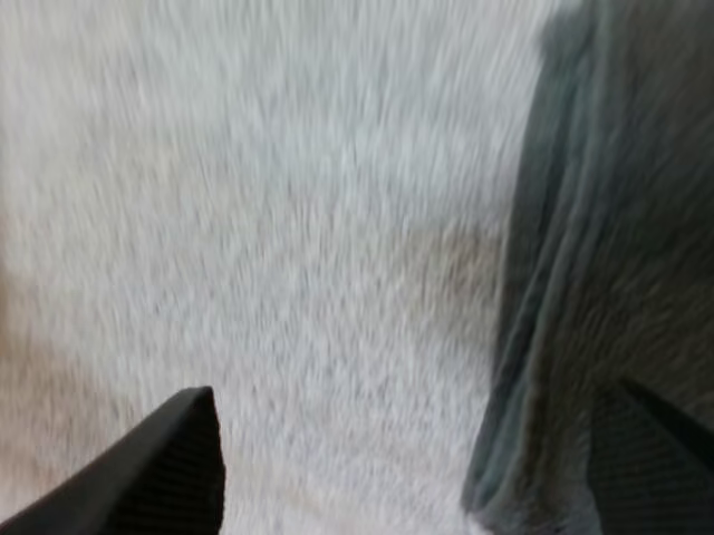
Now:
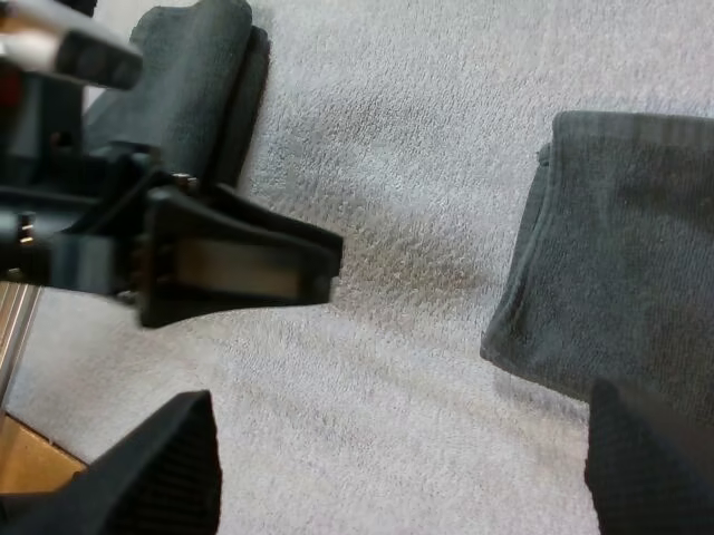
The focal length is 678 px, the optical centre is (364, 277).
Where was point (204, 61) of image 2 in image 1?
out of view
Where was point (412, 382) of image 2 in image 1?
[340, 506]
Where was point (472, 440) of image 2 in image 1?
out of view
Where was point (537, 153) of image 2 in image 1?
[527, 38]
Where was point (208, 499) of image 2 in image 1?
on the gripper
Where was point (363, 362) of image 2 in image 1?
[250, 462]
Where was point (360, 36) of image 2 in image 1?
out of view
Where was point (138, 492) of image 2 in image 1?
on the gripper
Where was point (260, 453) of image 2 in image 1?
out of view
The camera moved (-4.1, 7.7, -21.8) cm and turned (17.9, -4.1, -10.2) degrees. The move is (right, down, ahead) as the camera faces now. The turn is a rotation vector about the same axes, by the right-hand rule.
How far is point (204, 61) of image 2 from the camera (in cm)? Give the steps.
In image 1: out of view, so can't triangulate
Depth by eye ≈ 49.8 cm
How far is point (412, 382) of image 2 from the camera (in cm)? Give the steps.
In image 1: (340, 506)
Lens distortion: small
Corrected for the turn = (340, 506) rotated by (-17.9, 4.1, 10.2) degrees = (320, 772)
Disparity in y = 772 - 382 = 390 px
Pixels from centre = 772 - 277 = 495 px
Depth = (focal length × move down - pixels from centre × move ahead) / disparity = (678 × 7.7 - 495 × (-21.8)) / 390 = (5220.6 - (-10791)) / 390 = 16011.6 / 390 = 41.1 cm
